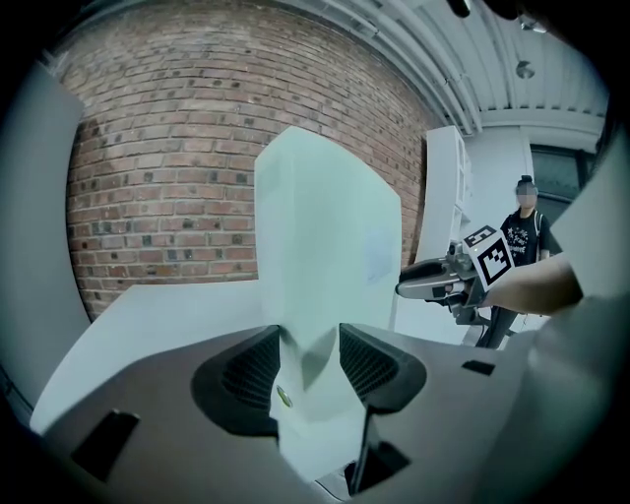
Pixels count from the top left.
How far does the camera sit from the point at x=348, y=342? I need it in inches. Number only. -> 4
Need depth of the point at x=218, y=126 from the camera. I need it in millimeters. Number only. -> 407
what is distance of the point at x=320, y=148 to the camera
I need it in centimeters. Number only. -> 11
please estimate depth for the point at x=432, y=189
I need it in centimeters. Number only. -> 98
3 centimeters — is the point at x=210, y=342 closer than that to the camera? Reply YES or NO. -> NO
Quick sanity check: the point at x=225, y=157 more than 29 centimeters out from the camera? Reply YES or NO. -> YES
